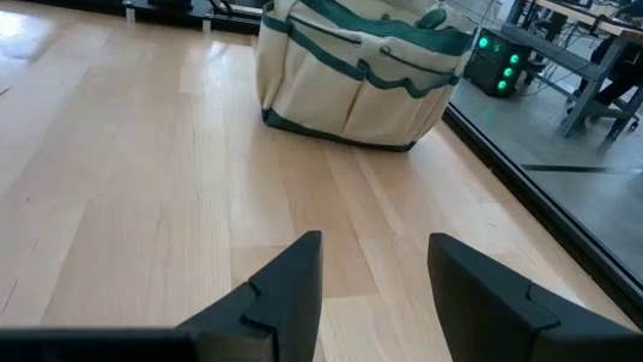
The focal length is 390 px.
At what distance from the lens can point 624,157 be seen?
109.50 inches

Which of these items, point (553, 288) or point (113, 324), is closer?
point (113, 324)

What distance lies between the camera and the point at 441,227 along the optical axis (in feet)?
1.103

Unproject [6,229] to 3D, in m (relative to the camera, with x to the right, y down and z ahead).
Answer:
(-0.195, 0.030, 0.247)

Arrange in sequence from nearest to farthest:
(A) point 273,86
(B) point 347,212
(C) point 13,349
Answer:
(C) point 13,349 → (B) point 347,212 → (A) point 273,86

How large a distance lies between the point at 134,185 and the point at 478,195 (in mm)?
319

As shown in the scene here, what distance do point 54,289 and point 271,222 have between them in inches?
5.47

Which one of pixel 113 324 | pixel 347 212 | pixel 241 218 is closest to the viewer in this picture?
pixel 113 324

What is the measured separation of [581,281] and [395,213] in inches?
6.57

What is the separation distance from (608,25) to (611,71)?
53.4 centimetres

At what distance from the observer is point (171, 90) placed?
44.1 centimetres

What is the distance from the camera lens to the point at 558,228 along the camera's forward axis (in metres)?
0.361

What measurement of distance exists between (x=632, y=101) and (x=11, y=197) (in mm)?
3831

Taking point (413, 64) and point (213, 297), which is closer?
point (213, 297)

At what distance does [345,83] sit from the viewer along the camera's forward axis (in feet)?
1.143

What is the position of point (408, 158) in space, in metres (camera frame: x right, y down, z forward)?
(0.097, -0.025, 0.424)

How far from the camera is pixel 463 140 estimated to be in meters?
0.488

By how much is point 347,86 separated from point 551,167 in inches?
99.36

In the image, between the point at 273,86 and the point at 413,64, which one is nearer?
the point at 413,64

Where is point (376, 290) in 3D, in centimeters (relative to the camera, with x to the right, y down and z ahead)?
(3.8, 7.6, 26.4)

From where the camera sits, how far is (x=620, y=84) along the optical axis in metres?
2.799

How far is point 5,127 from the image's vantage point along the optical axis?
328 mm

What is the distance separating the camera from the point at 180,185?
1.030 feet
